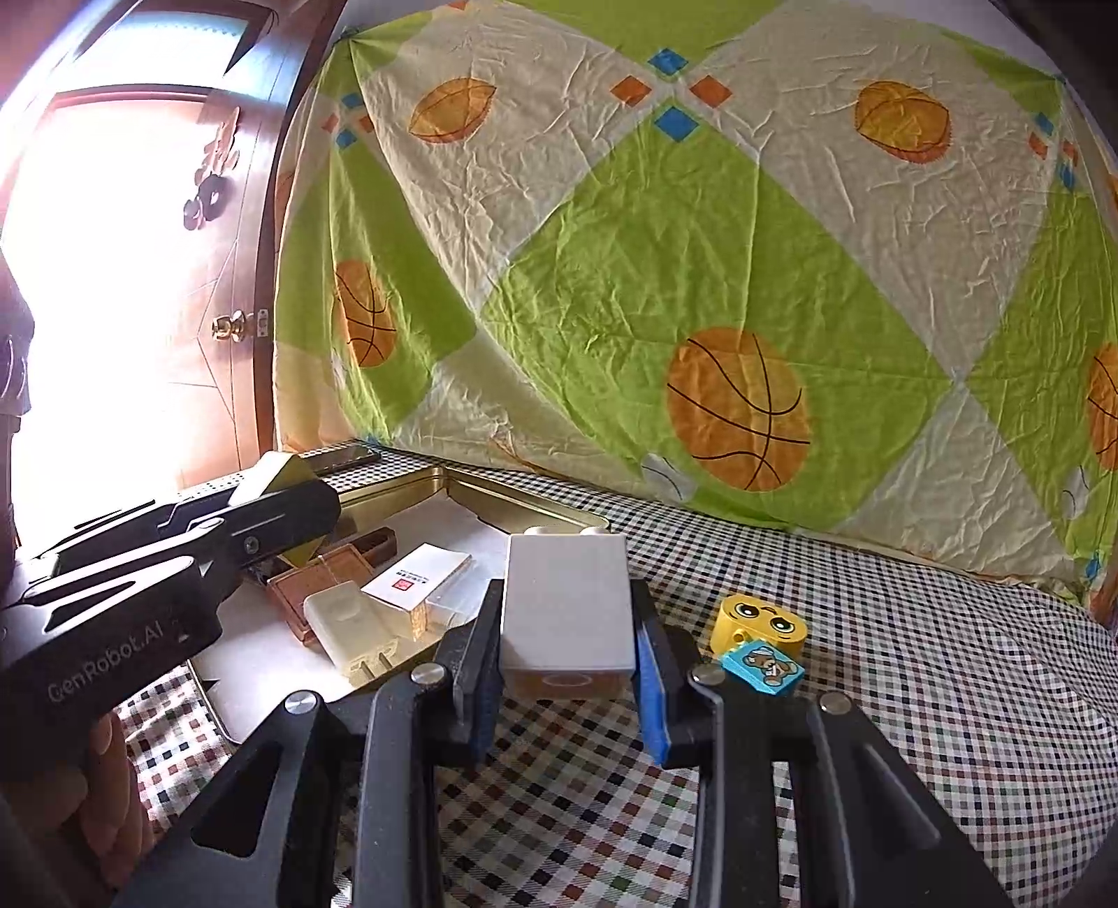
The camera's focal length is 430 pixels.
need width of the white block at column 568, row 600
Answer: roughly 3.0 cm
I'd like the distance from the camera to the white block at column 568, row 600.
Answer: roughly 10.0 cm
